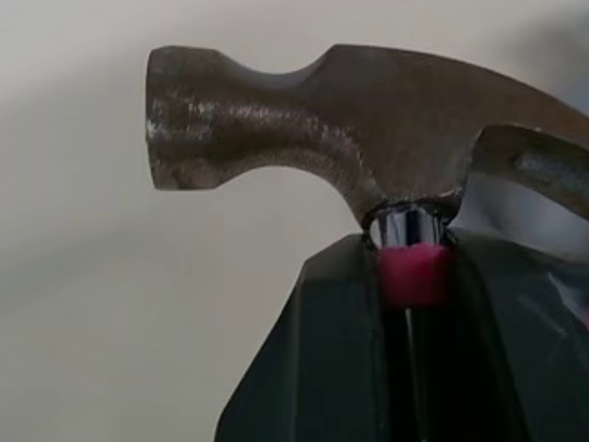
(1) Point to a hammer, then give the depth in centimeters.
Solution: [377, 120], 9.7 centimeters
(2) distance from camera to pixel [397, 180]? Report lengths in centimeters.
Solution: 9.4 centimeters
(3) what is distance between pixel [371, 200] and pixel [468, 331]
Report lengths in centimeters.
Solution: 2.4 centimeters
